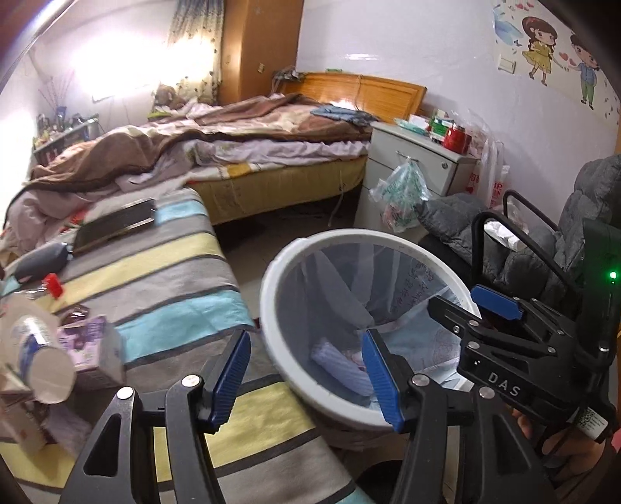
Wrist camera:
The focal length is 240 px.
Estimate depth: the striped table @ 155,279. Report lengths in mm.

Measured from the camera, the striped table @ 155,279 is 216 mm away.

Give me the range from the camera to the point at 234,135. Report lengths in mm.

The depth of the point at 234,135 is 780 mm.

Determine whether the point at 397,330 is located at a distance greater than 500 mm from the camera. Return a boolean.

false

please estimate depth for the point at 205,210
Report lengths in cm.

The distance between the lens and the point at 205,210 is 33.4 cm.

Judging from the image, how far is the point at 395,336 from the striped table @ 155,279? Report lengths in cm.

The direct distance between the point at 395,336 and the striped table @ 155,279 works out to 33.6 cm.

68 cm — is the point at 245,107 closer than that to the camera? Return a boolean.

false

